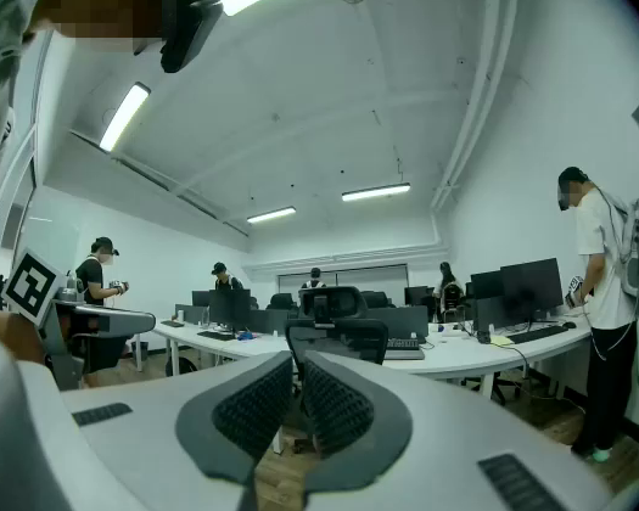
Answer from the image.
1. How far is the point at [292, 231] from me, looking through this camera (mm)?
Around 5011 millimeters.
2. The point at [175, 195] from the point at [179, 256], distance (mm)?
Around 1408 millimeters.
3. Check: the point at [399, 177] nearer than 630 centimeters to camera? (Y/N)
Y.
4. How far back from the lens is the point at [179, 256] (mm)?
Around 3216 millimeters.
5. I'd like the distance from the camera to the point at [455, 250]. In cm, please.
Around 339.6 centimeters.
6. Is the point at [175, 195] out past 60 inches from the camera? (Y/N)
Y.
